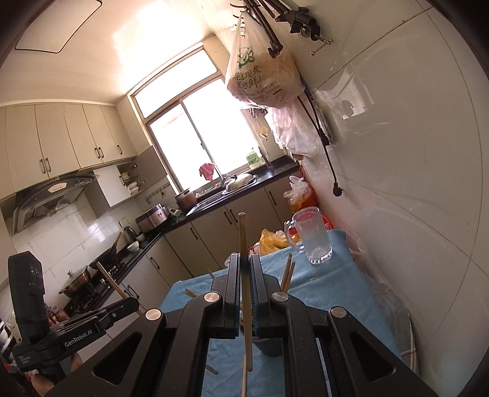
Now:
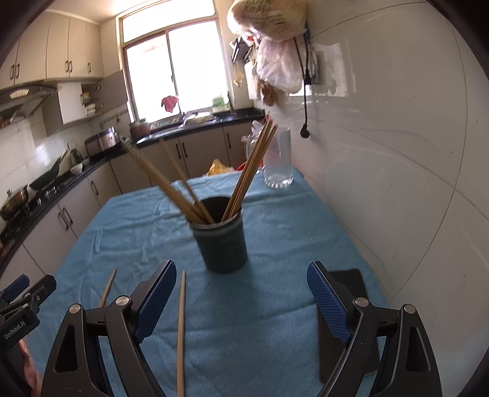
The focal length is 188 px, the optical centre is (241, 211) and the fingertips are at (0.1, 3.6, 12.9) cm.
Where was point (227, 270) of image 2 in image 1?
[278, 354]
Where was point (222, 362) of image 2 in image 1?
out of view
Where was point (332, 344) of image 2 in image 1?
out of view
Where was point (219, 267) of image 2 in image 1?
[272, 352]
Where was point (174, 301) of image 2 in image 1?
[239, 378]
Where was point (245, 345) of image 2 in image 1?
out of view
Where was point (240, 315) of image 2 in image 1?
[285, 386]
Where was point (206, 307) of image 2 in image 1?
[262, 381]
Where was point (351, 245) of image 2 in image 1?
[380, 317]
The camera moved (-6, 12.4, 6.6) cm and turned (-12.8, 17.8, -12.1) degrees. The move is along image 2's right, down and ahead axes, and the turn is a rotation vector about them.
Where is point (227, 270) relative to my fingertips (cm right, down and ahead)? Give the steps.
Same point in image 1: (278, 354)
Lens distortion: too large to triangulate
Estimated depth ≈ 28.3 cm
Right of the camera ≈ -2.2 cm
Down from the camera ≈ 9.3 cm
Offset = (right, down, depth) − fingertips = (-2.2, 9.3, 28.3) − (0.1, 3.6, 12.9) = (-2.3, 5.7, 15.4) cm
Would the fingertips close on that exact spot? no
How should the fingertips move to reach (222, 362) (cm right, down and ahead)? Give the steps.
Same point in image 1: out of view, so can't triangulate
Estimated depth ≈ 16.7 cm
Right of the camera ≈ -2.1 cm
Down from the camera ≈ 18.0 cm
Offset = (right, down, depth) − fingertips = (-2.1, 18.0, 16.7) − (0.1, 3.6, 12.9) = (-2.2, 14.4, 3.8) cm
Would the fingertips close on that exact spot? no
